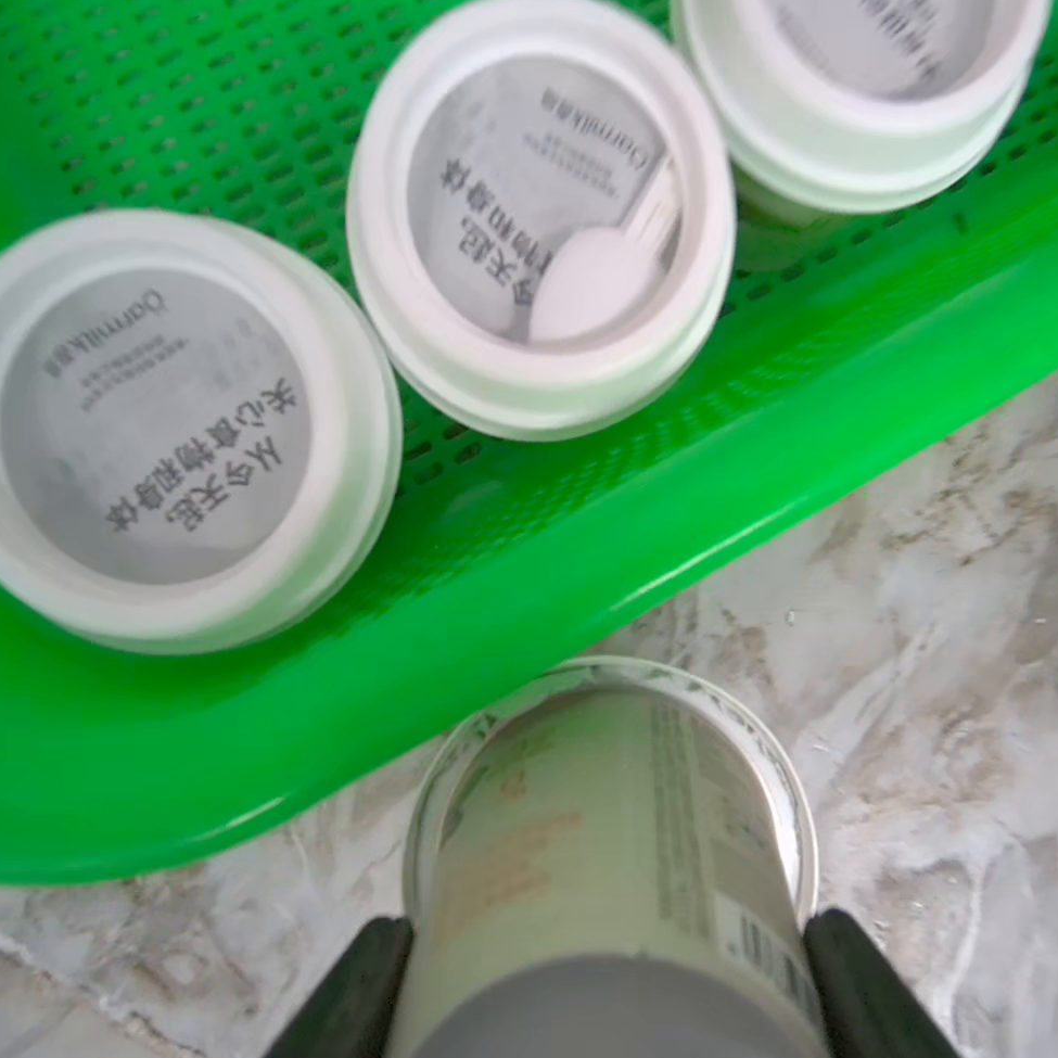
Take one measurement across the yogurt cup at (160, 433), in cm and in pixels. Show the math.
True size: about 6.5 cm
Edges: (130, 649), (192, 217)
Apparent size = sqrt((192 - 130)^2 + (649 - 217)^2) = 436 px
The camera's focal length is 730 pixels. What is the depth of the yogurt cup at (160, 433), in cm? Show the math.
Depth = focal length * true size / apparent size = 730 * 6.5 / 436 = 10.9 cm
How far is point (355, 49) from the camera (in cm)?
20.3
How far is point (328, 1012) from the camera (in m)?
0.076
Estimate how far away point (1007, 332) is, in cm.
11.8
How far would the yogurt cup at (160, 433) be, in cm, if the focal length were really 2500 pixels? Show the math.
Depth = focal length * true size / apparent size = 2500 * 6.5 / 436 = 37.3 cm
